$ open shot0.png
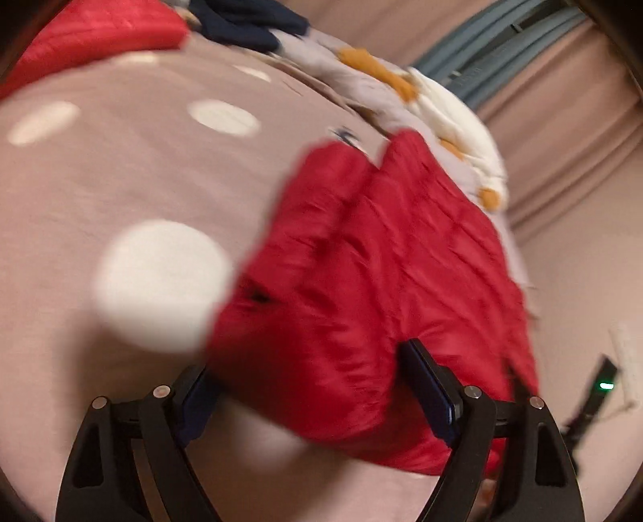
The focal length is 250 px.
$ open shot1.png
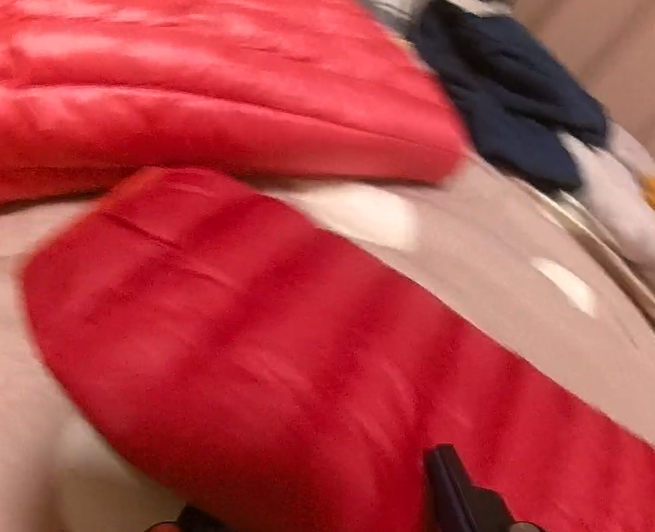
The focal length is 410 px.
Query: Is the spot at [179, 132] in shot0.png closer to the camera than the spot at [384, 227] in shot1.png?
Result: Yep.
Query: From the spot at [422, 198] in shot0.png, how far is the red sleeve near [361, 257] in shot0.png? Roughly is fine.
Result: 98 mm.
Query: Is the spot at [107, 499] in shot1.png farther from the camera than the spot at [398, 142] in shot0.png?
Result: Nope.
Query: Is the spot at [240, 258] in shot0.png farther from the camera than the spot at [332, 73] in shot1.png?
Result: Nope.
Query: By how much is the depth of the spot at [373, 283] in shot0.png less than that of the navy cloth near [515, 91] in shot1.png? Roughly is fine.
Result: 320 mm.
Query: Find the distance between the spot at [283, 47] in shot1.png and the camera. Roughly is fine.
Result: 172 mm.
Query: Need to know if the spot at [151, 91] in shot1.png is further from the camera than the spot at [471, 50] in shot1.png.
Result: Nope.
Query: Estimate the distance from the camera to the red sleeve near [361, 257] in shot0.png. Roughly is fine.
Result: 109 mm.
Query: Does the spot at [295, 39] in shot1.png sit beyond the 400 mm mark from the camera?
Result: Nope.
